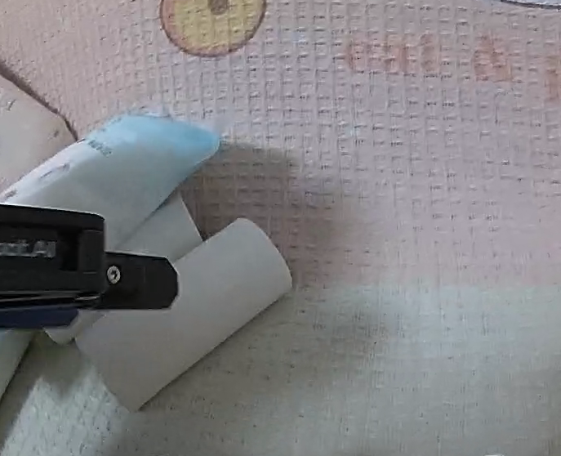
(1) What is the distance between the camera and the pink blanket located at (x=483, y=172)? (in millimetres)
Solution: about 263 millimetres
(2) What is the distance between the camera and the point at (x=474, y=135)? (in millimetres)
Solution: about 265 millimetres
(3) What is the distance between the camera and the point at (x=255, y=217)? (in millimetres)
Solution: about 298 millimetres
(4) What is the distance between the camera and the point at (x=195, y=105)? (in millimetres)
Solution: about 312 millimetres
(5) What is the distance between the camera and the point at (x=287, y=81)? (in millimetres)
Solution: about 291 millimetres
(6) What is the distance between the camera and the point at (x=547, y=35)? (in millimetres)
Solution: about 245 millimetres
